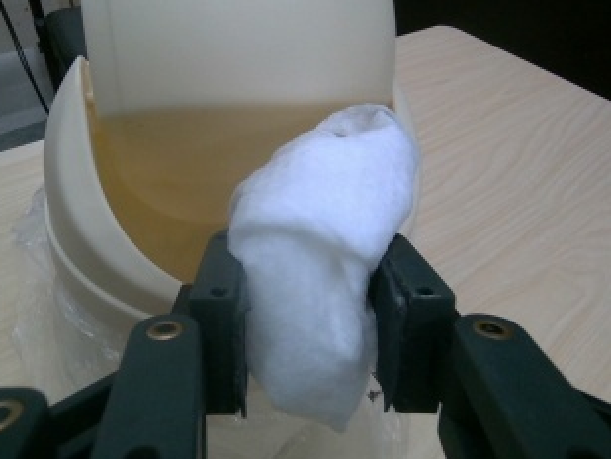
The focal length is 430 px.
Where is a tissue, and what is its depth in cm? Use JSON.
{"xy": [319, 254], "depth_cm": 8.5}
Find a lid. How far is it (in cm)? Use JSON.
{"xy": [240, 46], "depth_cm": 11.3}
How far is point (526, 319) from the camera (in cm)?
29.4
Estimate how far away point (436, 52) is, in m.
0.56
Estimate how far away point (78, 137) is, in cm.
12.1
